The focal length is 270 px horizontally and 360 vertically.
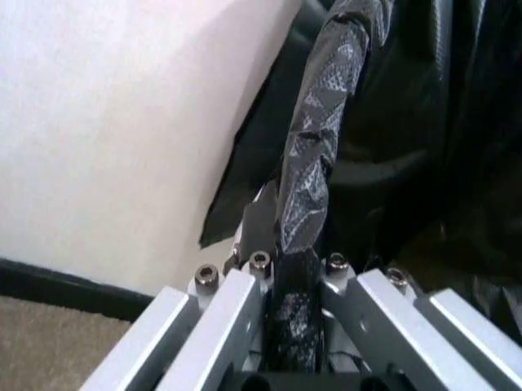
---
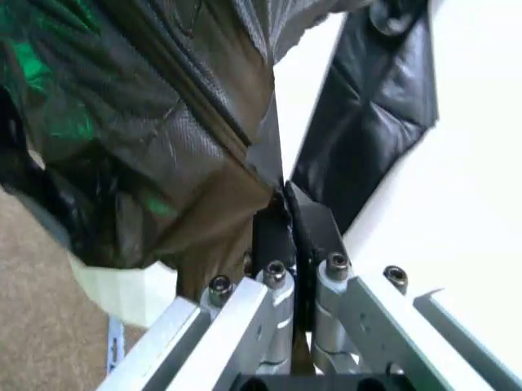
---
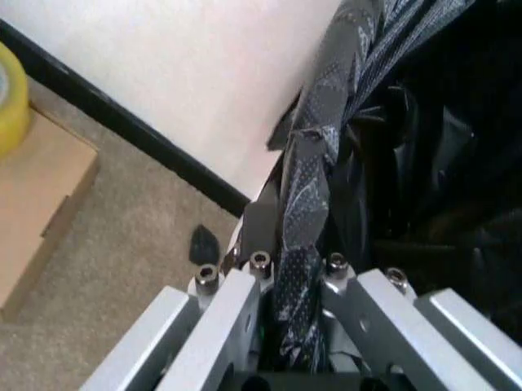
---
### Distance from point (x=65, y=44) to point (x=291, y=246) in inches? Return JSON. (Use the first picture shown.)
{"answer_in": 11.3}

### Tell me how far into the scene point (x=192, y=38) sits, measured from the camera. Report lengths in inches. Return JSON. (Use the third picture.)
{"answer_in": 13.8}

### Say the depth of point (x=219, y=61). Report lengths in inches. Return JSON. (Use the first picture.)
{"answer_in": 11.6}

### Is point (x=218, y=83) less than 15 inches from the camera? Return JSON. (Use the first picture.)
{"answer": true}

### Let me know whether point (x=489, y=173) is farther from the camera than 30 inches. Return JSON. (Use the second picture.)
{"answer": false}

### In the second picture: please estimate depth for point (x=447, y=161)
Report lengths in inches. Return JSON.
{"answer_in": 12.5}

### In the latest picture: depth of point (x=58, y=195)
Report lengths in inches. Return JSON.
{"answer_in": 13.2}

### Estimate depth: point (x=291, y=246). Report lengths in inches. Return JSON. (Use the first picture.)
{"answer_in": 3.6}

